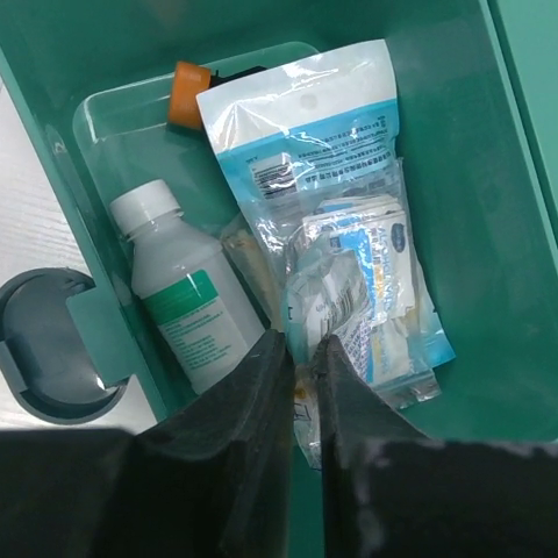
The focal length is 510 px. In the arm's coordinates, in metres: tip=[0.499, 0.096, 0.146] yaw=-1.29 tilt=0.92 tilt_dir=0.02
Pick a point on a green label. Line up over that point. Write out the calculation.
Green label: pixel (191, 291)
Spot straight below the gripper: (252, 318)
Error right in the picture ~ -0.028 m
Error up in the picture ~ 0.012 m
Picture right, in the arm's axes = (cos(yaw), sin(yaw)) = (cos(-1.29), sin(-1.29)) = (0.277, -0.961)
Picture up, in the arm's axes = (-sin(yaw), cos(yaw)) = (0.961, 0.277)
Move = error right * picture right + error up * picture up = -0.028 * (0.277, -0.961) + 0.012 * (0.961, 0.277) = (0.004, 0.030) m
Target = tip + move = (0.499, 0.096) + (0.004, 0.030) = (0.503, 0.126) m
Length of the move = sqrt(0.004**2 + 0.030**2) = 0.030 m
Lined up before the move (within 0.02 m)? 0.030 >= 0.02, so no
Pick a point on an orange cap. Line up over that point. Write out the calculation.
Orange cap: pixel (191, 80)
Spot straight below the gripper: (252, 318)
Error right in the picture ~ -0.027 m
Error up in the picture ~ 0.107 m
Picture right, in the arm's axes = (cos(yaw), sin(yaw)) = (cos(-1.29), sin(-1.29)) = (0.277, -0.961)
Picture up, in the arm's axes = (-sin(yaw), cos(yaw)) = (0.961, 0.277)
Move = error right * picture right + error up * picture up = -0.027 * (0.277, -0.961) + 0.107 * (0.961, 0.277) = (0.095, 0.056) m
Target = tip + move = (0.499, 0.096) + (0.095, 0.056) = (0.594, 0.152) m
Length of the move = sqrt(0.095**2 + 0.056**2) = 0.110 m
Lined up before the move (within 0.02 m)? 0.110 >= 0.02, so no
